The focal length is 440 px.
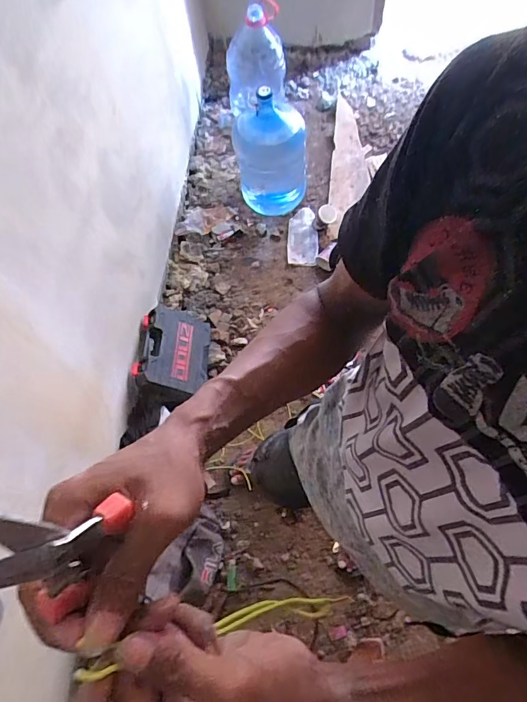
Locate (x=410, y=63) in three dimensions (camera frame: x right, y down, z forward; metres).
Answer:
(0.696, -1.366, 2.106)

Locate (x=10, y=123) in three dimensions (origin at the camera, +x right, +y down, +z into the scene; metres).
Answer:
(-0.502, -0.451, 0.881)

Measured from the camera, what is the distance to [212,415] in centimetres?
30.3

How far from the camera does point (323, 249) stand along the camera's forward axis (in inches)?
66.19

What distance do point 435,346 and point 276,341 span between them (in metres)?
0.151

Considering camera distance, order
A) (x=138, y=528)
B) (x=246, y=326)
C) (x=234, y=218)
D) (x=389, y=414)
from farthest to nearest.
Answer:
1. (x=234, y=218)
2. (x=246, y=326)
3. (x=389, y=414)
4. (x=138, y=528)

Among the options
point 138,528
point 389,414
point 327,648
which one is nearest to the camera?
point 138,528

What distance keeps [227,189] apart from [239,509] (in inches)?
48.96

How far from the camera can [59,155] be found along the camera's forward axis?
1.032 metres

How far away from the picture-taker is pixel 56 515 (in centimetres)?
23.2

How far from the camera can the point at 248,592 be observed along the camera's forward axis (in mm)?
1261

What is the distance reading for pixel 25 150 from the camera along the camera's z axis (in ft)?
3.111

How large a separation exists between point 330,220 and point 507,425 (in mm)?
1535

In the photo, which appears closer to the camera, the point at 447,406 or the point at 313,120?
the point at 447,406

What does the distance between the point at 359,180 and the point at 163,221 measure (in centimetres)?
82.3

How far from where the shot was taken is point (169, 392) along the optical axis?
4.566ft

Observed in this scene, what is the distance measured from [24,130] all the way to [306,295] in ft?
2.687

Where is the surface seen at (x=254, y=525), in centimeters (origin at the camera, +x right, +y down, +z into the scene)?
(-2.6, 52.4, 133.0)

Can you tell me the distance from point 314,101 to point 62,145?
132.1 cm

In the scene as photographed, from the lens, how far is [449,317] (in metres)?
0.256

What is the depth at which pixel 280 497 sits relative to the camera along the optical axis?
1359 millimetres

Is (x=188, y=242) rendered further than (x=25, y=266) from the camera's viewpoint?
Yes
